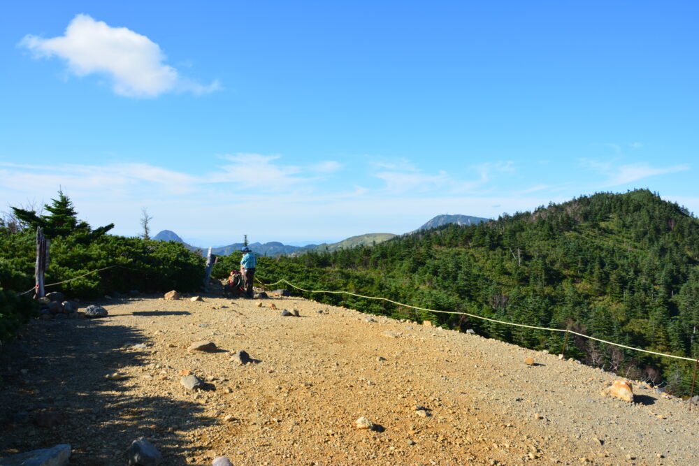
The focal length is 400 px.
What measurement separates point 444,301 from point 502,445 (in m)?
10.2

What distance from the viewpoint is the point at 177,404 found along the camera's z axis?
17.2ft

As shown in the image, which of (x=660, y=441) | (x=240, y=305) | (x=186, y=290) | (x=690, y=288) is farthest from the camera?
(x=690, y=288)

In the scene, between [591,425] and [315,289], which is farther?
[315,289]

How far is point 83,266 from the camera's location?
12.9 m

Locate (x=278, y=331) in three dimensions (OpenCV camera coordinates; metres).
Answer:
(-1.65, 2.29, 9.35)

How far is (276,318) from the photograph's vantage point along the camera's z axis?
35.4 feet

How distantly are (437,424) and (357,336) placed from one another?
13.6 ft

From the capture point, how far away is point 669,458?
5410 millimetres

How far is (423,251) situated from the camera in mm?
76562

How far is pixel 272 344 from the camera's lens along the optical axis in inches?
324

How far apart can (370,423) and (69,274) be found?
36.1ft

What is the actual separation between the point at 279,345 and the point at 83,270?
7896 millimetres

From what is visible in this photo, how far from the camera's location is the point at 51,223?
17.3 metres

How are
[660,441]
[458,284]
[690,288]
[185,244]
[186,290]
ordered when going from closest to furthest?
[660,441] → [186,290] → [185,244] → [458,284] → [690,288]

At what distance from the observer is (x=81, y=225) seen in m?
17.8

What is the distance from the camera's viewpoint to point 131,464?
3.88 metres

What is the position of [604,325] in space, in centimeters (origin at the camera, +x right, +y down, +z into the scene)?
(3205, 1161, 5072)

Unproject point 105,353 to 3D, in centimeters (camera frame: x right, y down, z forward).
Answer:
(-430, 213, 712)

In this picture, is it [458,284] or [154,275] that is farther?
[458,284]

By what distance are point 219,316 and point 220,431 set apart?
19.9 ft

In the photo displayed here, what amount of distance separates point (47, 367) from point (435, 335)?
308 inches

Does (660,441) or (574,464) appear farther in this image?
(660,441)
